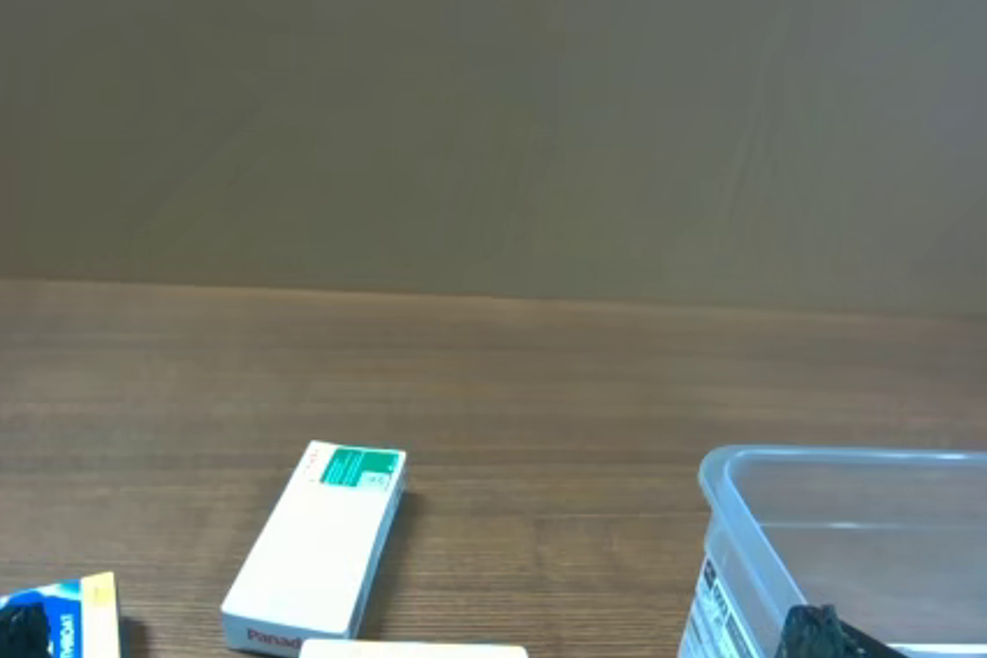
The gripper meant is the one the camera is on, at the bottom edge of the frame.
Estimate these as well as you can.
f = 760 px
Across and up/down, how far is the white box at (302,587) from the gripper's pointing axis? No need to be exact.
0.05m left and 0.14m down.
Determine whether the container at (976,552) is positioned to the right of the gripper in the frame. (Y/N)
Y.
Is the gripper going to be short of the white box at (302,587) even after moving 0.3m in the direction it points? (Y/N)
N.
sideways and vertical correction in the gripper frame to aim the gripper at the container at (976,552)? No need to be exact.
0.22m right and 0.12m down.
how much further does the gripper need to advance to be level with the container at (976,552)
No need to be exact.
~0.17m.
